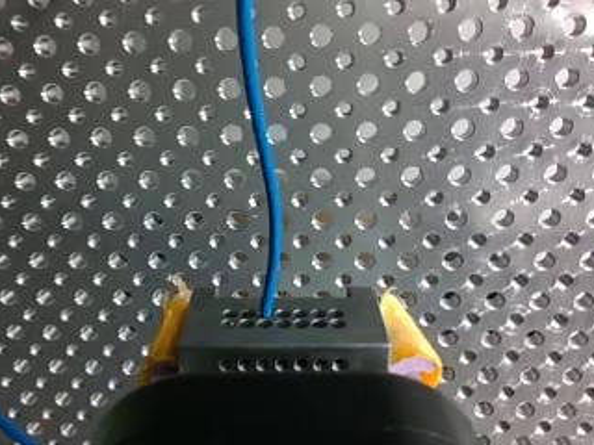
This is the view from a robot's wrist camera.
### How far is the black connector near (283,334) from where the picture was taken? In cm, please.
I'd estimate 10.9 centimetres.

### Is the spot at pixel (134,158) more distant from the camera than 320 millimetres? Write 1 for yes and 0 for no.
0

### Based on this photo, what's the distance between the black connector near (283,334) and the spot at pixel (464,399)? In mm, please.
Roughly 206 millimetres.

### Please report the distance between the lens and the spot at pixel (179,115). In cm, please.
Roughly 24.9 centimetres from the viewpoint.

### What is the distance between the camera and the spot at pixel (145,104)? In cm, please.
About 24.8 centimetres from the camera.

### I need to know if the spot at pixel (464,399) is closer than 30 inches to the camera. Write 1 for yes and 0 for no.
1

